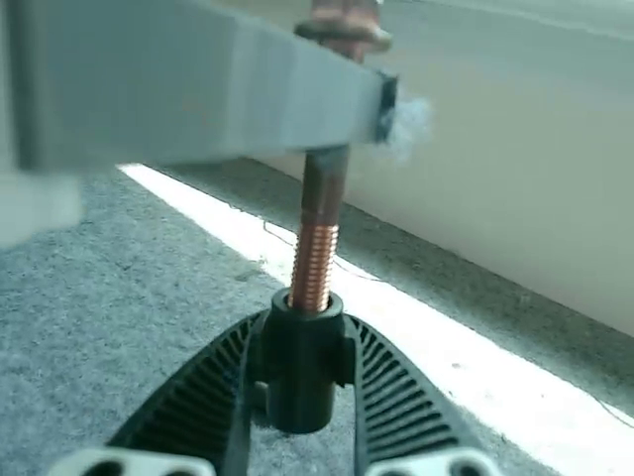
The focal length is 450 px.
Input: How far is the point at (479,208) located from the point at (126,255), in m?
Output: The distance of the point at (479,208) from the point at (126,255) is about 0.35 m.
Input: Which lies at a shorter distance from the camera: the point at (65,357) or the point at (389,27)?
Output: Between the point at (65,357) and the point at (389,27), the one more in the foreground is the point at (65,357).
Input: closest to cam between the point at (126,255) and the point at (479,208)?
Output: Of the two, the point at (126,255) and the point at (479,208), the one nearest the camera is the point at (126,255).
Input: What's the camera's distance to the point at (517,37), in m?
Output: The point at (517,37) sits 0.41 m from the camera.
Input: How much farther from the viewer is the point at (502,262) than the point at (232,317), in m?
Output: In this image, the point at (502,262) is behind the point at (232,317) by roughly 0.14 m.
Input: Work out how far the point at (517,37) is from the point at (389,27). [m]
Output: Between the point at (517,37) and the point at (389,27), the distance is 0.14 m.
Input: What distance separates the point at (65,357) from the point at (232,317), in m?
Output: The Euclidean distance from the point at (65,357) to the point at (232,317) measures 0.11 m.
